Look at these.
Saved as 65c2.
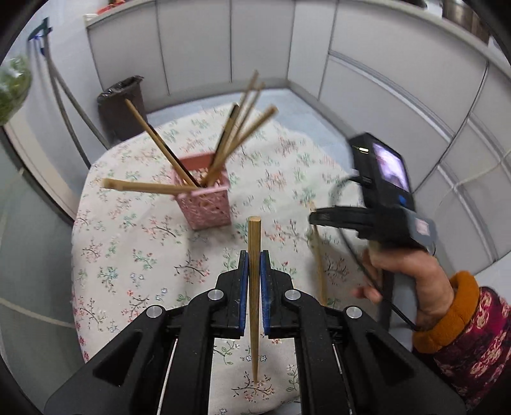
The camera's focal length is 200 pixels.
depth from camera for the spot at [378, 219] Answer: approx. 14.0 centimetres
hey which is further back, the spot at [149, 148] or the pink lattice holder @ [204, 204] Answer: the spot at [149, 148]
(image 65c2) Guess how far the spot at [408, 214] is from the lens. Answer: approx. 12.1 centimetres
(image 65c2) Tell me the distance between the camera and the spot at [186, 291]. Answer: approx. 25.9 centimetres
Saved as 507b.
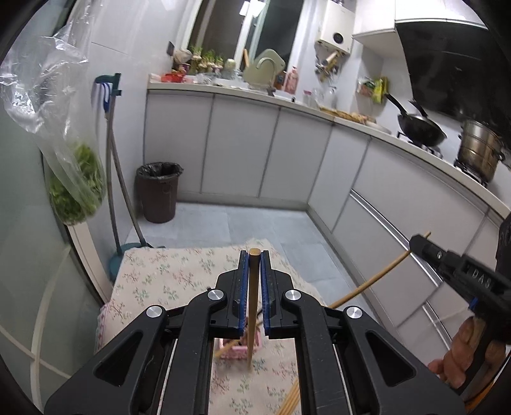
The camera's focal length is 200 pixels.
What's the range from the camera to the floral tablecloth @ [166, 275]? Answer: approx. 48.6 centimetres
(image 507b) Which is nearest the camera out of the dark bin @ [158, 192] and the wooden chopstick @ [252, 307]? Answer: the wooden chopstick
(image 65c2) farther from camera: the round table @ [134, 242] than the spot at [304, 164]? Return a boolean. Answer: false
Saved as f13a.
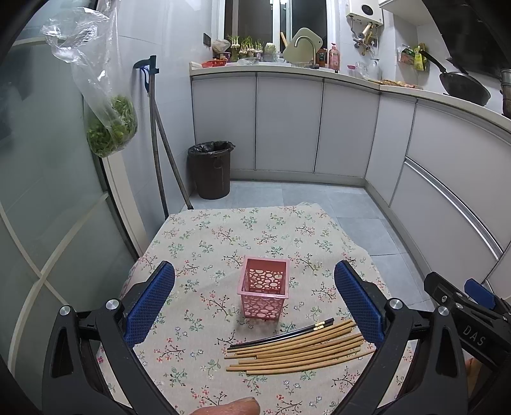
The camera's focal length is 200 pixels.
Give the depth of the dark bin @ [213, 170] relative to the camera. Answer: approx. 107.1 centimetres
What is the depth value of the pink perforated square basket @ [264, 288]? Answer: approx. 37.5 centimetres
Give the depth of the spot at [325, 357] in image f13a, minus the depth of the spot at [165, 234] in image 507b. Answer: -76.0 centimetres
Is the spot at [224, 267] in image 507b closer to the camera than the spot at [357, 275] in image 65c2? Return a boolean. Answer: false
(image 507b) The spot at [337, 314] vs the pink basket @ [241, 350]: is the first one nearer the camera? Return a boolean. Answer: true
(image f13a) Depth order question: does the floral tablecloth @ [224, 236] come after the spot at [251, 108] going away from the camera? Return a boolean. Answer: false
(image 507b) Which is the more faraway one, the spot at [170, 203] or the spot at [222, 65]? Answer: the spot at [222, 65]
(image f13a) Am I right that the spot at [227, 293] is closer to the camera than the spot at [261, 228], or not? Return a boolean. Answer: true
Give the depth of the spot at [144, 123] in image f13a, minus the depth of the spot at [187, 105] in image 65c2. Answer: -43.4 centimetres
